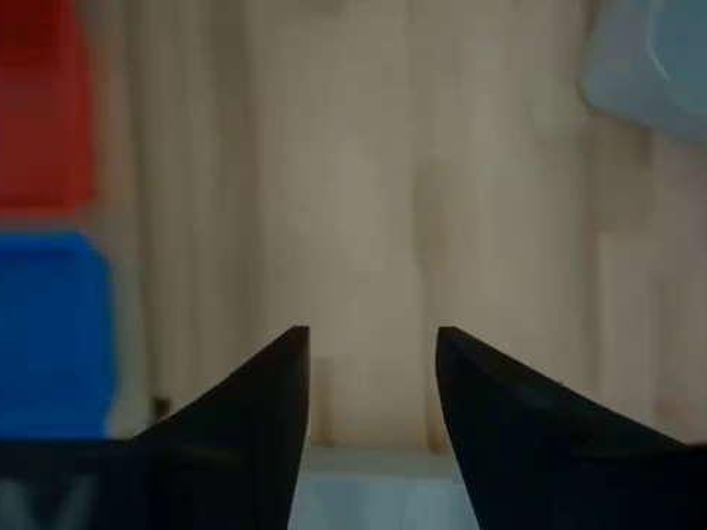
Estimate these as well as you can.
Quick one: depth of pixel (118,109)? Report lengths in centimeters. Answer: 29 centimeters
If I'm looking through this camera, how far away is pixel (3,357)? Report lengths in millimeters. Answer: 271 millimeters
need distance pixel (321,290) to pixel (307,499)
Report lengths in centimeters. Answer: 14 centimeters
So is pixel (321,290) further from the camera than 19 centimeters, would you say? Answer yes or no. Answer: yes
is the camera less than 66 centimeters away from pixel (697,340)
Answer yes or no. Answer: yes
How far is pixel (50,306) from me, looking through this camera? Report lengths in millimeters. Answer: 275 millimeters
